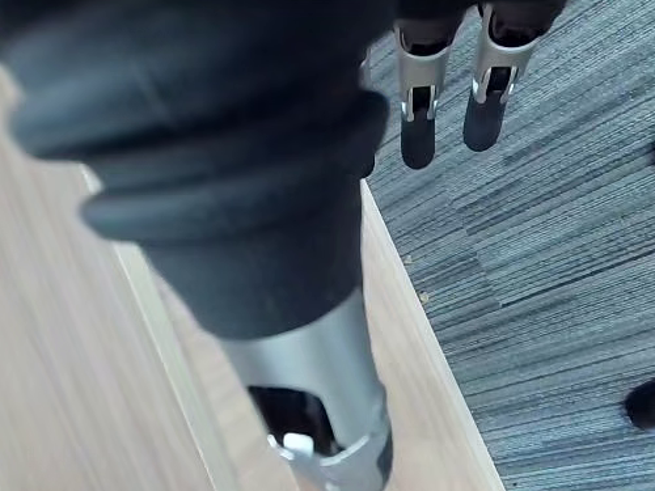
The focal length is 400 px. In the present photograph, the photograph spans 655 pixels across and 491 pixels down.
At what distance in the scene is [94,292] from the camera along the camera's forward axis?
29.0 cm

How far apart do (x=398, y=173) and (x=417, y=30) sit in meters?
0.544

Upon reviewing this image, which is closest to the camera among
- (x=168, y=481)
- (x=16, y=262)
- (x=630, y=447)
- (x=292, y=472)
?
(x=168, y=481)

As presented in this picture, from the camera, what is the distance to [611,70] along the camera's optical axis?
1.625 ft

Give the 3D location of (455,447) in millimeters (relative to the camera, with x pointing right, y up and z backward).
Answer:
(193, -306, -571)

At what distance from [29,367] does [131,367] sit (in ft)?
0.481

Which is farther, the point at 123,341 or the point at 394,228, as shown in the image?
the point at 394,228

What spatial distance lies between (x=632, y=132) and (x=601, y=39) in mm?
123

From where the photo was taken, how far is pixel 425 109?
16.5 cm

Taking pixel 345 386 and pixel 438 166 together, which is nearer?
pixel 345 386

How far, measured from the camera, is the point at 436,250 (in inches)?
24.91

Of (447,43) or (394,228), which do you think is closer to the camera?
(447,43)

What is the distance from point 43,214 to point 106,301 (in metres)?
0.089

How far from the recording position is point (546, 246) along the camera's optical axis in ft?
1.801

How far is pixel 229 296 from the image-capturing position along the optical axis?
0.061m

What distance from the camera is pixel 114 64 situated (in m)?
0.045

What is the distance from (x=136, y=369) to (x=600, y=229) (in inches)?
22.07

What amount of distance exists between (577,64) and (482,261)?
28.5cm

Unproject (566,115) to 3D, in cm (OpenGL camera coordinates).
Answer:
(31.9, 17.3, -52.4)

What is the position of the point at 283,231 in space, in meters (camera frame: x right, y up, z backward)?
(-0.006, 0.002, -0.055)

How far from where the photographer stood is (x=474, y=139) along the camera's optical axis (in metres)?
0.190

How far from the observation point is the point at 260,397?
0.073 metres

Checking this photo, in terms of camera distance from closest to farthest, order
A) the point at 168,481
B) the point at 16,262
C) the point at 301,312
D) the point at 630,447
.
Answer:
the point at 301,312, the point at 168,481, the point at 16,262, the point at 630,447
